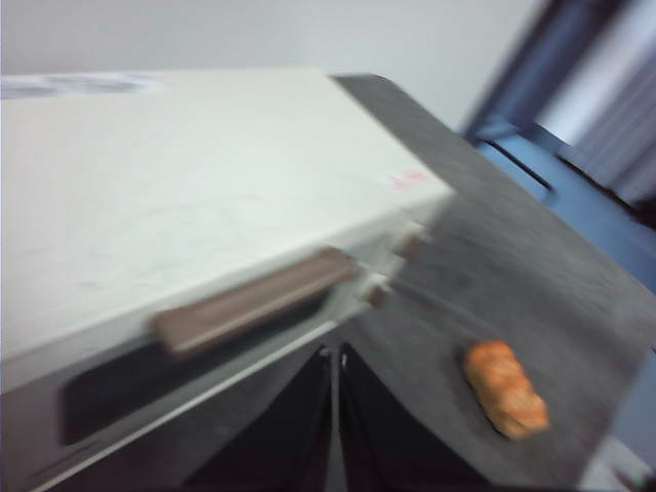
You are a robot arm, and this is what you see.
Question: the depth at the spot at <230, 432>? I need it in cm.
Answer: 40.8 centimeters

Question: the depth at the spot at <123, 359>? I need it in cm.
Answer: 25.6 centimeters

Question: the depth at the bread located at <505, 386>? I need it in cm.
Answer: 50.0 centimeters

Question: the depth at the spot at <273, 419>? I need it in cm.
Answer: 8.4 centimeters

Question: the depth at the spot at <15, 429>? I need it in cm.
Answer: 23.4 centimeters

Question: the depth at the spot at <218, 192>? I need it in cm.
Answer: 30.5 centimeters

